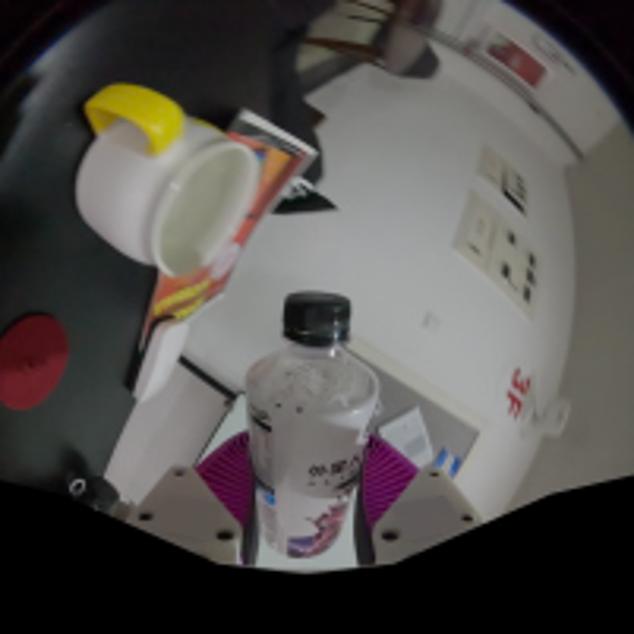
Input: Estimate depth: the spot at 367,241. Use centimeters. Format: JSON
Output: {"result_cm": 125.9}
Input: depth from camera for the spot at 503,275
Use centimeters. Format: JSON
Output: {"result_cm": 135.2}
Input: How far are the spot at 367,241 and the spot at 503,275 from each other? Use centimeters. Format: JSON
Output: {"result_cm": 88.1}
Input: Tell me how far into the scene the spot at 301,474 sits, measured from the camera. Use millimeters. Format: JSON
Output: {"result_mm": 98}
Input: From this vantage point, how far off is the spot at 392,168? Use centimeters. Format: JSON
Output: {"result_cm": 137.0}
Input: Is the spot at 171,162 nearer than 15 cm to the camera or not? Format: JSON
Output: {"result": true}
